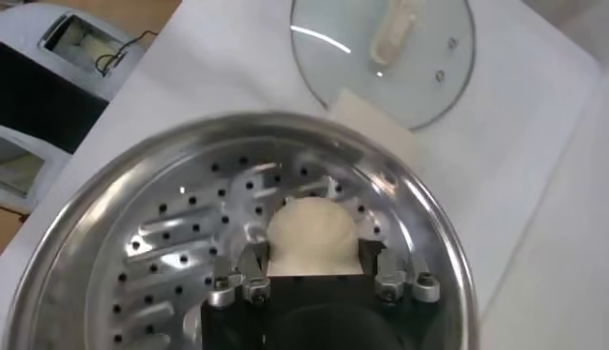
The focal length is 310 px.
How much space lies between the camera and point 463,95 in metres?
0.48

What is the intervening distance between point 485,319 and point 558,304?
129mm

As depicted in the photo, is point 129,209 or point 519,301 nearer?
point 129,209

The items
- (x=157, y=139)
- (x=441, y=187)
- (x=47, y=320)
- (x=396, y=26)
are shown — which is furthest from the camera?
(x=441, y=187)

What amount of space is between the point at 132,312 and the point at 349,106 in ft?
1.15

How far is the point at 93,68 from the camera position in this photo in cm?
92.8

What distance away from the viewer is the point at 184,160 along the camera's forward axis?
27.2cm

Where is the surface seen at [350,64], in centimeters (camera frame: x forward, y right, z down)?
(45.7, 6.4, -17.0)

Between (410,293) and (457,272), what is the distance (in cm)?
11.8

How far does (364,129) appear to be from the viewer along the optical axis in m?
0.45

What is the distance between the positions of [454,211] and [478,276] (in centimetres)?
10.4

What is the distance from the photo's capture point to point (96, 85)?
87.4 centimetres

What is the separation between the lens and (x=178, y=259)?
0.871 ft

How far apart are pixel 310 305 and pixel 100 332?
0.656ft

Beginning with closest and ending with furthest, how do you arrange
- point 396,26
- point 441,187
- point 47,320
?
point 47,320
point 396,26
point 441,187

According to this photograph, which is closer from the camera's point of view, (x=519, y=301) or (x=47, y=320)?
(x=47, y=320)

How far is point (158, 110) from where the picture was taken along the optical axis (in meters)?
0.41

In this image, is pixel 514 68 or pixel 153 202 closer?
pixel 153 202

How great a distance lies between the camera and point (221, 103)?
1.399 ft

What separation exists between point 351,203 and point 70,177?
0.35 m

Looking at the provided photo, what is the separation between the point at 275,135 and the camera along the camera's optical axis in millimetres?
274

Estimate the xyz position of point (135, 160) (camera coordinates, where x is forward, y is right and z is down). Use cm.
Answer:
(25.5, -14.0, -1.7)

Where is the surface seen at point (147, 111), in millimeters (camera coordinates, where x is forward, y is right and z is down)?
(410, -210, -90)
